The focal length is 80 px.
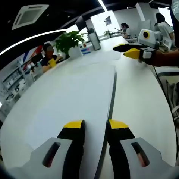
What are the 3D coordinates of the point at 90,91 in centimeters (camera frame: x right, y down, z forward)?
(0.2, 0.5, 19.1)

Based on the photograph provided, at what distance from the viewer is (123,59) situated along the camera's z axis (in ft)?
0.996

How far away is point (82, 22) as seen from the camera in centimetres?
147.0

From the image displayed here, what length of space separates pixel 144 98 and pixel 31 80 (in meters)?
2.471

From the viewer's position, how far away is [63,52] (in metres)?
0.708

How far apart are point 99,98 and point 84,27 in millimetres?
2196

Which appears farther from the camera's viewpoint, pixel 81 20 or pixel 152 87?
pixel 81 20

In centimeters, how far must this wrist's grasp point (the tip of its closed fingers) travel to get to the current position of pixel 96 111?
1.4

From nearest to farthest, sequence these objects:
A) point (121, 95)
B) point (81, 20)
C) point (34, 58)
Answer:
1. point (121, 95)
2. point (81, 20)
3. point (34, 58)

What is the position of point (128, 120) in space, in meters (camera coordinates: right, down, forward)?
(0.062, 0.052, 0.109)

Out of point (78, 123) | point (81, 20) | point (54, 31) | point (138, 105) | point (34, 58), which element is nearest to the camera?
point (78, 123)

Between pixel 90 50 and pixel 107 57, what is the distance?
0.360 metres

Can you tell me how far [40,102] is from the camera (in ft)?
0.961

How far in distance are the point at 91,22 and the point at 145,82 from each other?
5.945m

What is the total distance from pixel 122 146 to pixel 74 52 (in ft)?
2.737

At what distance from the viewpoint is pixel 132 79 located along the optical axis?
18.2 centimetres

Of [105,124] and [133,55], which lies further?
[133,55]

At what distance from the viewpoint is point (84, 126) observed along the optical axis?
0.106 meters

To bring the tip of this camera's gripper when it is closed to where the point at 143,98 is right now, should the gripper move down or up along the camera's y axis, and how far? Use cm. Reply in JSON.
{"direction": "up", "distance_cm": 2.9}

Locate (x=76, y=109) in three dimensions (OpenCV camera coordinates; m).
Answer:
(-0.027, 0.042, 0.160)

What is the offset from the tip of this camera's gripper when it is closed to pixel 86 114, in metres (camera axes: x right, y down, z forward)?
(-0.011, -0.001, 0.011)

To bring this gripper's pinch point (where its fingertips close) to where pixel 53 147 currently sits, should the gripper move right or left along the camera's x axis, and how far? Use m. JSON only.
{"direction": "left", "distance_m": 0.039}

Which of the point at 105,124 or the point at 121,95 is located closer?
the point at 105,124

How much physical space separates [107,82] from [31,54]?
18.399 feet

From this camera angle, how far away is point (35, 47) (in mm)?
3858

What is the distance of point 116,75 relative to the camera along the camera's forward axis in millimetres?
227

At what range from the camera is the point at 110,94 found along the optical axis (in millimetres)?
152
